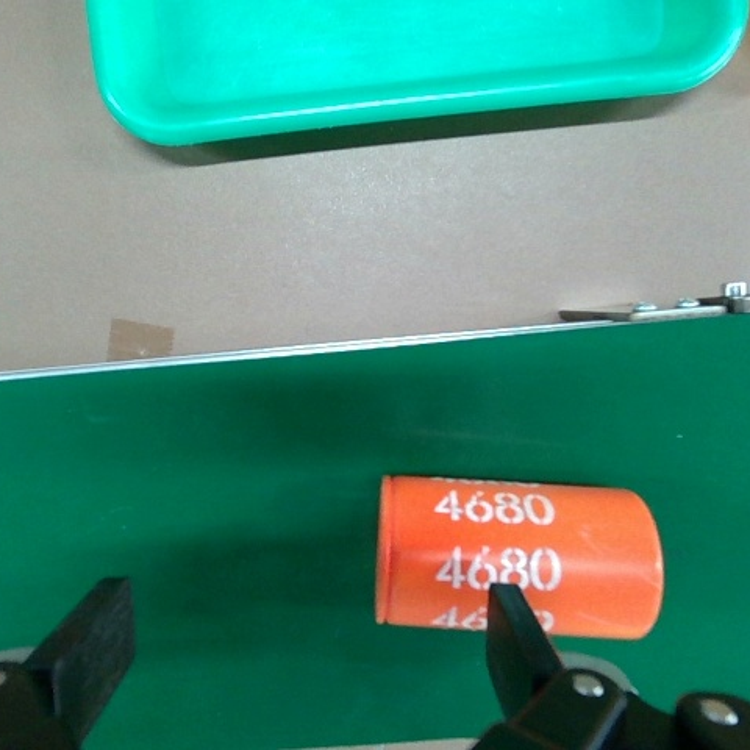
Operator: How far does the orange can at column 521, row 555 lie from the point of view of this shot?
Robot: Approximately 178 millimeters
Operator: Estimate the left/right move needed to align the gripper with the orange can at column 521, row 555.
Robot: Right by 60 millimeters
